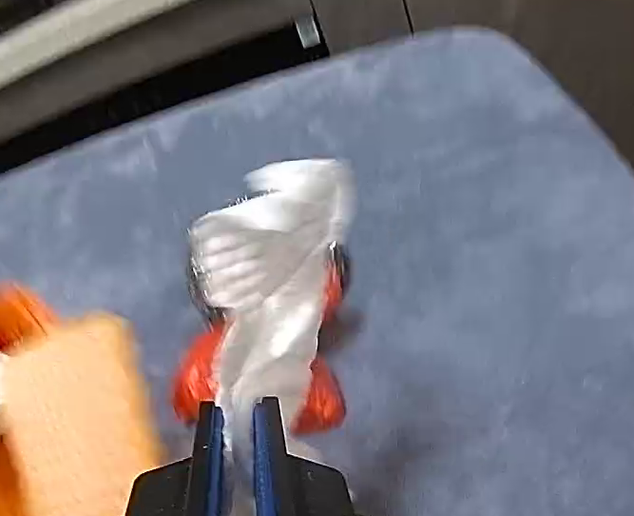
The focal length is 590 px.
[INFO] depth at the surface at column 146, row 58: 28.5 in
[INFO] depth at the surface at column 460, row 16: 29.3 in
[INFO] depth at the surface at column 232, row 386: 5.2 in
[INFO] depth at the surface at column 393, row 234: 12.3 in
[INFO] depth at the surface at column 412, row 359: 10.0 in
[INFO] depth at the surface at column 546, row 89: 14.7 in
